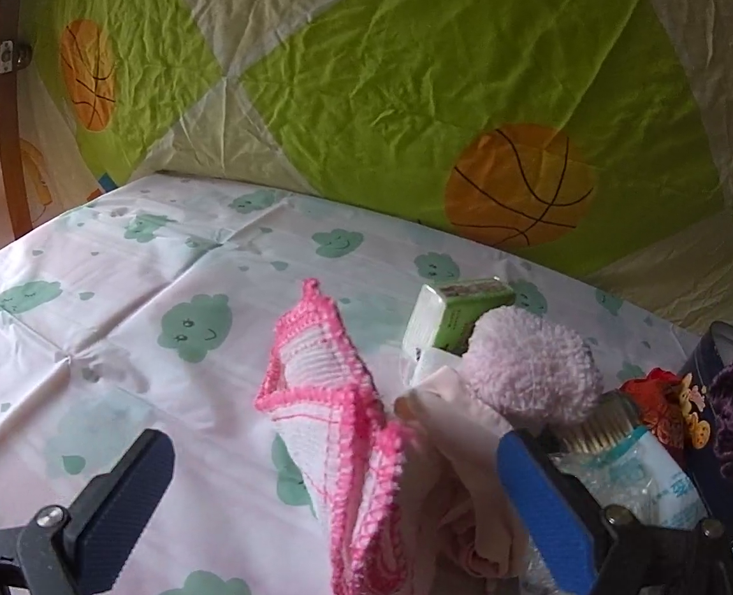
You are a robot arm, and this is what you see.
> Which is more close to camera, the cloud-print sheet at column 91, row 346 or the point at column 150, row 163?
cloud-print sheet at column 91, row 346
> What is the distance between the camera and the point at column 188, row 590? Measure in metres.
0.103
